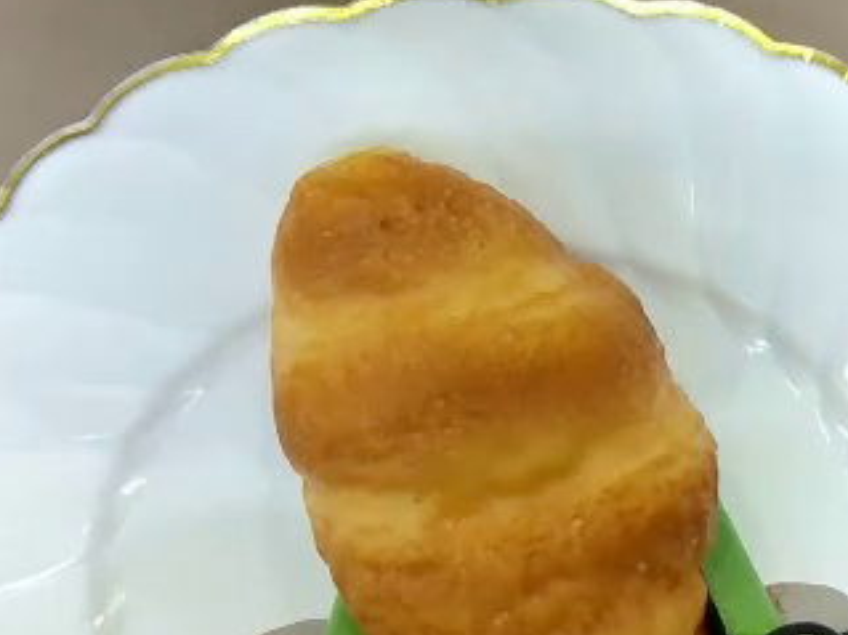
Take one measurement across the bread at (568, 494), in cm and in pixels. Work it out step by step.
Actual size ≈ 5.0 cm
Edge pixels: (332, 571), (714, 447)
Size in the image = √((714 − 332)² + (571 − 447)²) = 402 px
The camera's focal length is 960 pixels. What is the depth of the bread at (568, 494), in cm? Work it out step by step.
Depth = focal length × actual size ÷ size in the image = 960 × 5.0 ÷ 402 = 11.9 cm
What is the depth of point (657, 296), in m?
0.142
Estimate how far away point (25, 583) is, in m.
0.154
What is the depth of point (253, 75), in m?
0.128
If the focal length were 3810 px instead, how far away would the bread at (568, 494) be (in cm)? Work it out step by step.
Depth = focal length × actual size ÷ size in the image = 3810 × 5.0 ÷ 402 = 47.4 cm
